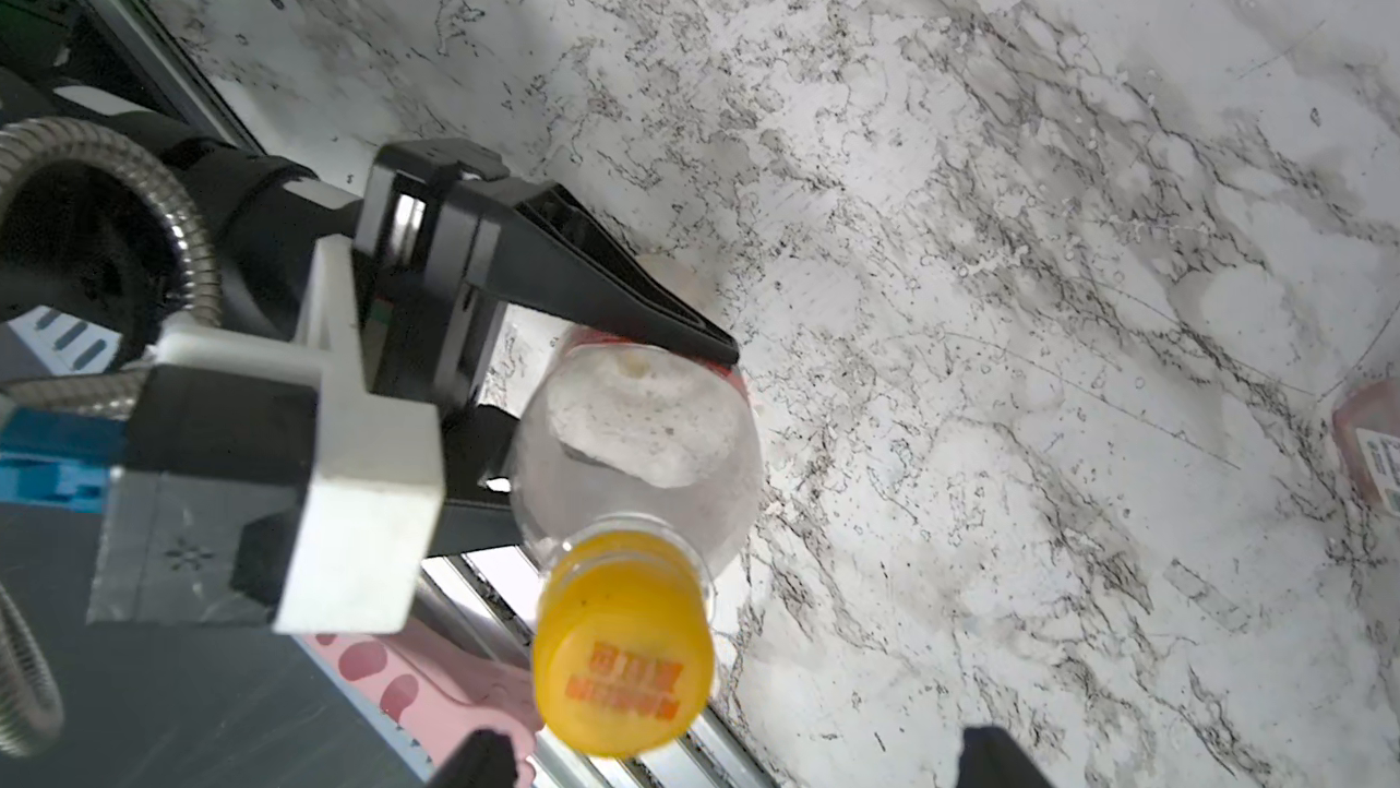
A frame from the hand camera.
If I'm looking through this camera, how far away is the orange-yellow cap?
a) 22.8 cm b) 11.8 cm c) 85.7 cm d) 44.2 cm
b
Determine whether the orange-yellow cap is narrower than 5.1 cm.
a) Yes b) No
a
